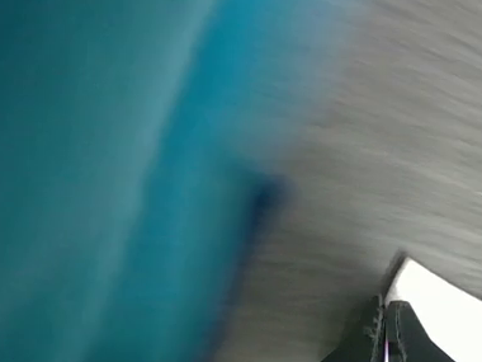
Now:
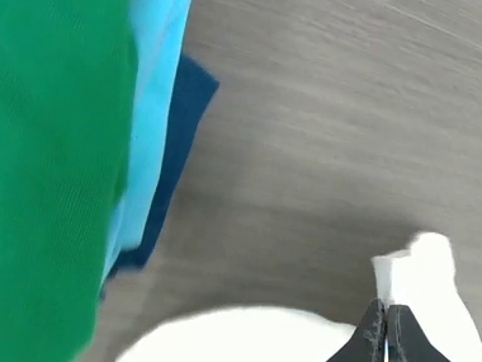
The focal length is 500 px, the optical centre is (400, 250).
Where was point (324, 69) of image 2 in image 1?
[470, 132]
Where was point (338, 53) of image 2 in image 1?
out of view
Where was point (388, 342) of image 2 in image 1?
on the gripper
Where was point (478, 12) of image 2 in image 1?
out of view
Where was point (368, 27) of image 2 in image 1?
out of view
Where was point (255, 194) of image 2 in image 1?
out of view
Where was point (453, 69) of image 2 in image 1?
out of view
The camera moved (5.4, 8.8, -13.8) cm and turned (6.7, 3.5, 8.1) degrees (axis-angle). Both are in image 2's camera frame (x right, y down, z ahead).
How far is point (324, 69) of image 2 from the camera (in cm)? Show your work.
In image 1: (470, 132)
Lens distortion: small
With the camera's turn undone = (470, 132) rotated by (-6.7, -3.5, -8.1) degrees = (425, 186)
Shift in y = 186 - 69 = 117 px
Pixels from centre = 186 - 250 = -64 px
Depth = (focal length × move down - pixels from centre × move ahead) / shift = (500 × 8.8 - (-64) × (-13.8)) / 117 = (4400 - 883.2) / 117 = 3516.8 / 117 = 30.1 cm
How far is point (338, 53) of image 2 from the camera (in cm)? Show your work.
In image 1: out of view, so can't triangulate
Depth ≈ 30.1 cm
